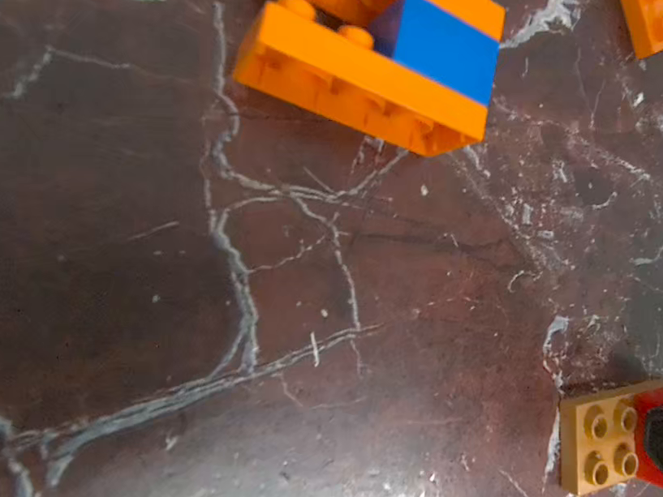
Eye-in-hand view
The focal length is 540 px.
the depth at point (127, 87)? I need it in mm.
~150 mm
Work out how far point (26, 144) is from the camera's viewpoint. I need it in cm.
~14.3 cm
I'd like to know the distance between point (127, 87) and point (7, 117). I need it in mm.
~25 mm
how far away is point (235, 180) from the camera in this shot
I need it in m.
~0.158 m
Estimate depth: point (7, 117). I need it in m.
~0.142 m
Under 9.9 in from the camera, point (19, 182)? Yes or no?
yes
